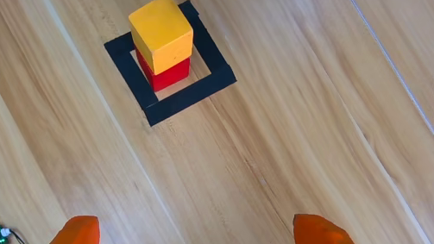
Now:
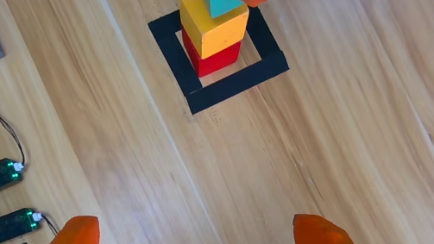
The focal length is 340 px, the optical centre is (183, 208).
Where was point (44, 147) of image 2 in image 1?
[9, 165]
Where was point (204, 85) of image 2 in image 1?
[160, 99]
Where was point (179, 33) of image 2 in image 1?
[133, 52]
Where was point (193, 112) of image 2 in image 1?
[151, 124]
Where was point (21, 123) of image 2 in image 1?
out of view
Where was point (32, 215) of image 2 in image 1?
[0, 231]
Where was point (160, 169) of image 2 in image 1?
[123, 179]
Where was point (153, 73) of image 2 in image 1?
[111, 90]
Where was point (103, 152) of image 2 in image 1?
[67, 166]
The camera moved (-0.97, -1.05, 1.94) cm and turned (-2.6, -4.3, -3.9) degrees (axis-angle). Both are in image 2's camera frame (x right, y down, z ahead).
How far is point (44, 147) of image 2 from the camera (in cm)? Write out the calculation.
In image 1: (9, 165)
Lens distortion: small
Corrected for the turn = (9, 165) rotated by (2.6, 4.3, 3.9) degrees = (43, 140)
Shift in y = 140 - 147 = -7 px, too small to triangulate
Depth by eye ≈ 33.2 cm
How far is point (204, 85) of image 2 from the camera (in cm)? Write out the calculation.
In image 1: (160, 99)
Lens distortion: small
Corrected for the turn = (160, 99) rotated by (2.6, 4.3, 3.9) degrees = (193, 81)
Shift in x = 193 - 204 = -11 px
Pixels from centre = 193 - 183 = 10 px
Depth = (focal length * move right - pixels from centre * move ahead) / shift = (340 * (-0.97) - 10 * 1.94) / (-11) = (-329.8 - 19.4) / (-11) = -349.2 / (-11) = 31.7 cm
